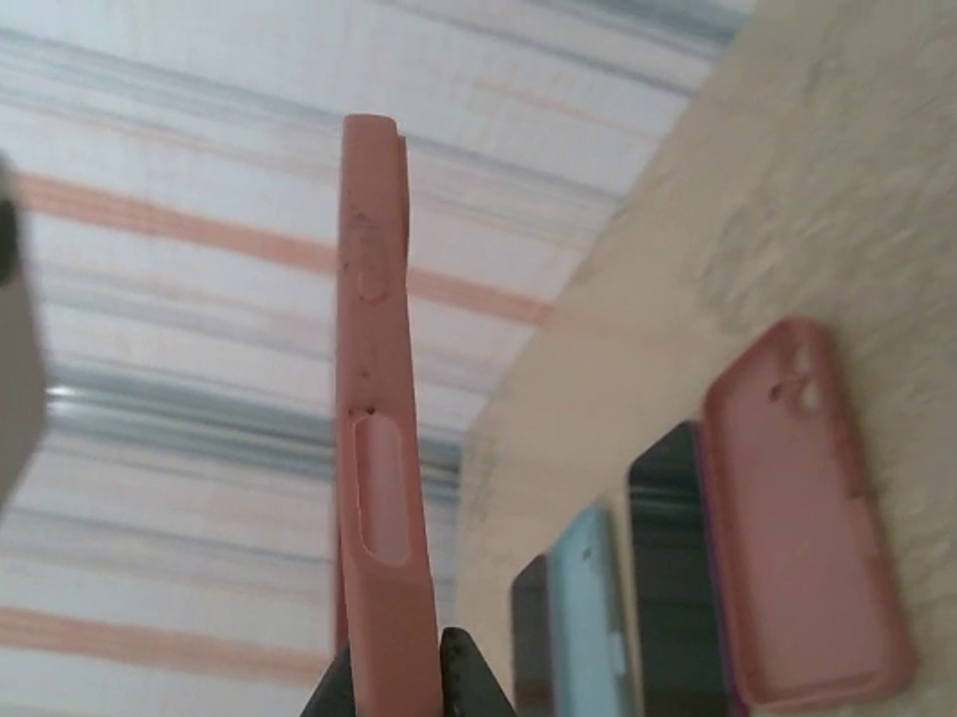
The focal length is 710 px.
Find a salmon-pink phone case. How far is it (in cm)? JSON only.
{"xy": [814, 615], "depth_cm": 26.0}
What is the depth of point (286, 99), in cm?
46.9
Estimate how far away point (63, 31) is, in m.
0.44
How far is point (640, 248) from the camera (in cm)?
46.9
